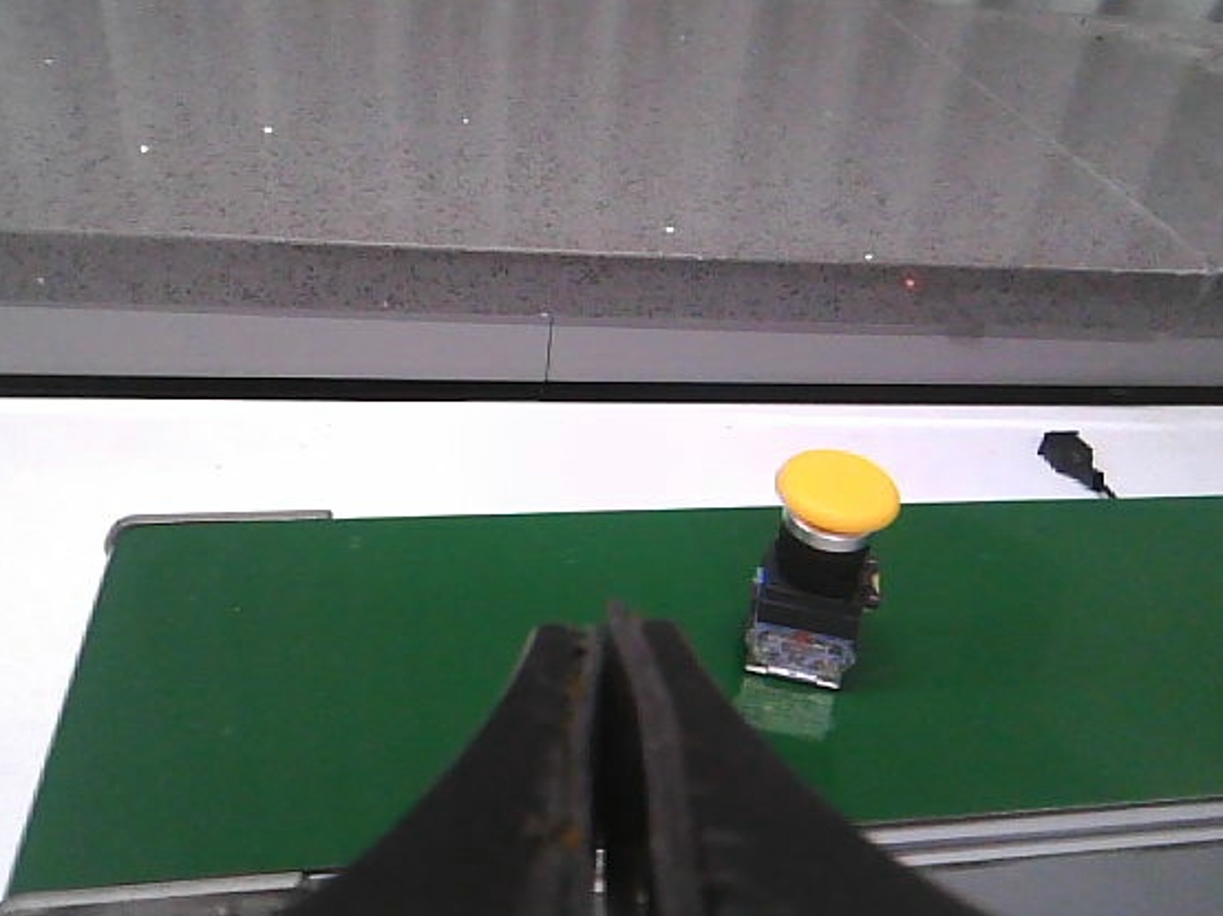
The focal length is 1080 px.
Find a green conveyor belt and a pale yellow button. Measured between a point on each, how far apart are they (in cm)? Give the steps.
Green conveyor belt: pixel (279, 683), depth ≈ 34.6 cm
Pale yellow button: pixel (839, 493), depth ≈ 32.6 cm
Gap across the image ≈ 18.5 cm
Depth gap = 34.6 - 32.6 = 2.0 cm
Straight-line distance = √(gap across the image² + depth gap²) = √(18.5² + 2.0²) = 18.6 cm
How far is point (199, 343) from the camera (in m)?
0.58
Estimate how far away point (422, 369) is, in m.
0.60
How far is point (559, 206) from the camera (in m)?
0.61
